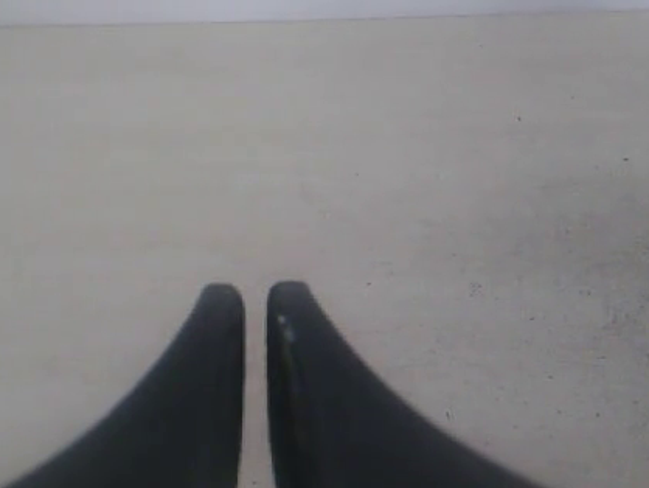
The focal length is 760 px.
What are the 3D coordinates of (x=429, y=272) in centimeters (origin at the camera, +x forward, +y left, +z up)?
(40.2, -5.3, -1.4)

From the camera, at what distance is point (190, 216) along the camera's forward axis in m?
0.438

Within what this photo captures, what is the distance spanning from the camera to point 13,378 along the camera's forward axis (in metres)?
0.344

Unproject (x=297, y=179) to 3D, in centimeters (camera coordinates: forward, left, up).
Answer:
(46.6, 1.6, 3.9)

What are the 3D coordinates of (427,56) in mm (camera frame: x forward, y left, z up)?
(595, -81, 146)

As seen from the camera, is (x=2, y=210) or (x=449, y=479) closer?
(x=449, y=479)

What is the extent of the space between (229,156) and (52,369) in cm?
18.9

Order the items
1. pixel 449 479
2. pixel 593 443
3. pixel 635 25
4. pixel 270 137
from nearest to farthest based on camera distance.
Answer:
pixel 449 479 < pixel 593 443 < pixel 270 137 < pixel 635 25

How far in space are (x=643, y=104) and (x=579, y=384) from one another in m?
0.259

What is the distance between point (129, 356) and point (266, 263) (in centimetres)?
8.8

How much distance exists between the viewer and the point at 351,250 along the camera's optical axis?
0.415 m

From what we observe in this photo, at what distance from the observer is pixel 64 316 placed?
0.375m

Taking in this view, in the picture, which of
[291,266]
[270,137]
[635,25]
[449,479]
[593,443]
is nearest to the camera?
[449,479]

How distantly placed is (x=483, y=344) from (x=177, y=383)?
293 mm

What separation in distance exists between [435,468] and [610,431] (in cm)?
28.9

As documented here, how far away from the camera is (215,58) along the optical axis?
60.1 cm

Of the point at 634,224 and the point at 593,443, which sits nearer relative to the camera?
the point at 593,443

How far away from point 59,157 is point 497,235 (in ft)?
0.906

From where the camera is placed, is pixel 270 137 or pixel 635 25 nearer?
pixel 270 137

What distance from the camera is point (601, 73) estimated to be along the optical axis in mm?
569

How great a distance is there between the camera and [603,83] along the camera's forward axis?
1.823 ft

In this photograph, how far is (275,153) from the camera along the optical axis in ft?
1.605

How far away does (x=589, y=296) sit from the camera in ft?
1.289
